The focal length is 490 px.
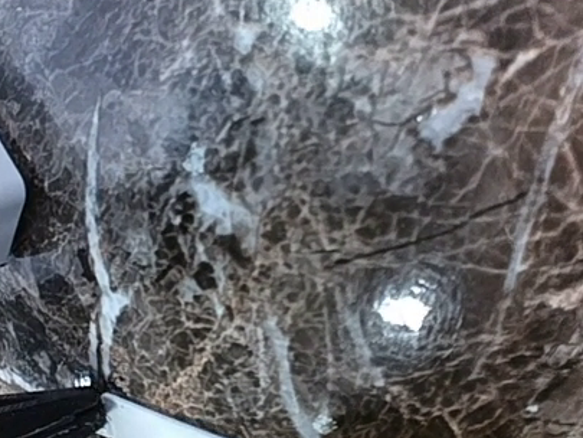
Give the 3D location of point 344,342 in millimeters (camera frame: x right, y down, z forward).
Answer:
(9, 21, 82)

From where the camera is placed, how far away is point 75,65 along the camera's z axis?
4.12 inches

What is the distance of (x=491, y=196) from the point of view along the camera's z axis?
0.07 m

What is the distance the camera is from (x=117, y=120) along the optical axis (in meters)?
0.10

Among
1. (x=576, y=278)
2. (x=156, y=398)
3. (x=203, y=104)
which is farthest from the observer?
(x=156, y=398)

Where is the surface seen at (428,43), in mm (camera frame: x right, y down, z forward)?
(20, -25, 66)

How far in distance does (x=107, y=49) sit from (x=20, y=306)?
8.9 cm

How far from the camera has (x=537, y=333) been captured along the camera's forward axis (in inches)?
2.57

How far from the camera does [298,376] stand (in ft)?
0.29

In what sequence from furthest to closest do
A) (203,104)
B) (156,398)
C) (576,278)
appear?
(156,398) → (203,104) → (576,278)

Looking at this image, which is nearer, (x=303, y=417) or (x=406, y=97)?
(x=406, y=97)

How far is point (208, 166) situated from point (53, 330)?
8.0cm

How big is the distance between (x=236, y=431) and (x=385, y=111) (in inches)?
2.87

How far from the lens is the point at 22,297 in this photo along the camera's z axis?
0.451 ft

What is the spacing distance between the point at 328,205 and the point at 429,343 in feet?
0.09

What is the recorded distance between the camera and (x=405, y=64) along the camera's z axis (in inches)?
2.69

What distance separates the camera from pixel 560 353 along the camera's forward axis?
0.06 m

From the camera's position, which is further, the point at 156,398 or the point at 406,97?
the point at 156,398

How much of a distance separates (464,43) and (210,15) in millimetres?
45

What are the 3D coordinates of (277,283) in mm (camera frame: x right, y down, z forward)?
(-3, 11, 87)

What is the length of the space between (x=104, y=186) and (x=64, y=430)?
62 mm

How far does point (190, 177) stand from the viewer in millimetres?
92
